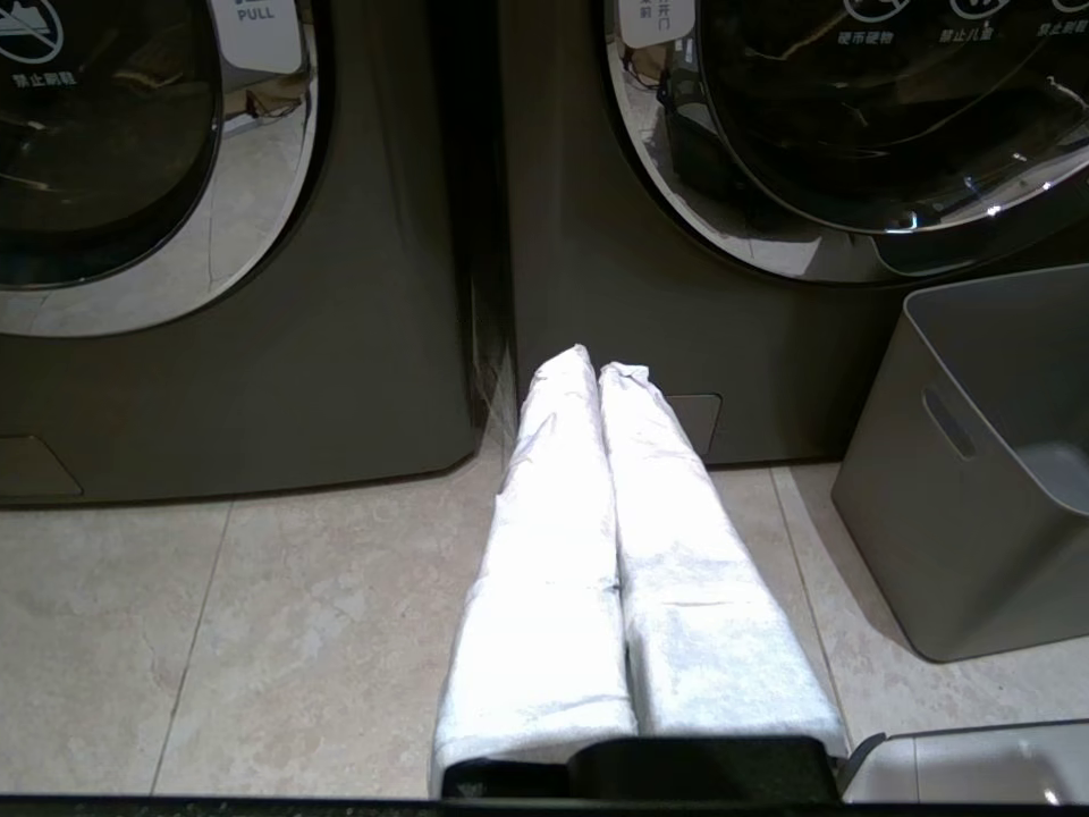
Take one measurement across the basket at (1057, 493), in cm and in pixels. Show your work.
Physical size: about 37.1 cm
Edges: (1028, 272), (1076, 637)
Apparent size = sqrt((1076 - 1028)^2 + (637 - 272)^2) = 368 px
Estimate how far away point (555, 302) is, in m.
0.72
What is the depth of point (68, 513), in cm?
93.8
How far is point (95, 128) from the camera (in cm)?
55.7
